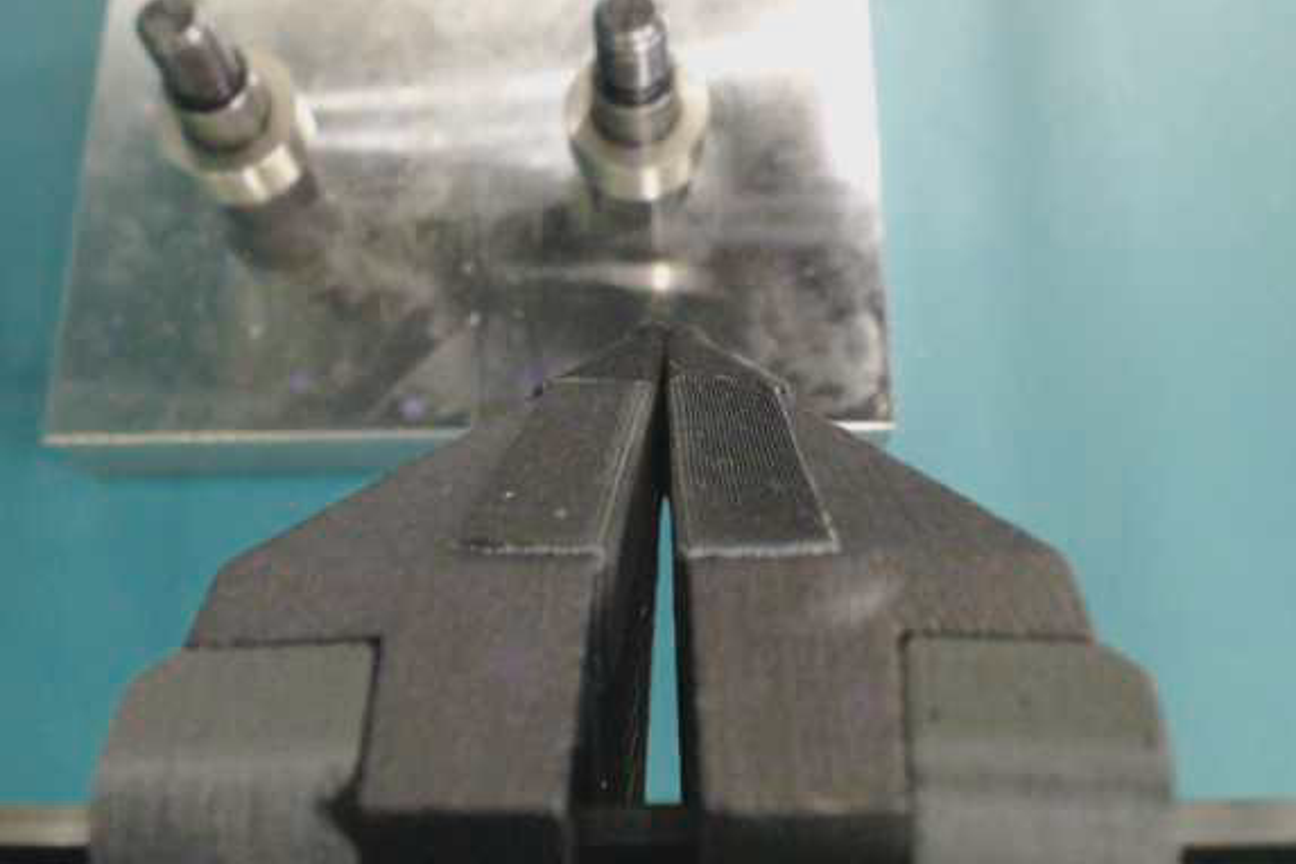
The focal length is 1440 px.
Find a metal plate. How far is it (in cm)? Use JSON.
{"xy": [469, 274], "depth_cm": 26.0}
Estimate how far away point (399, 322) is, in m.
0.256
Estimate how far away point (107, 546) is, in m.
0.264
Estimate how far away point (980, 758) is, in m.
0.077
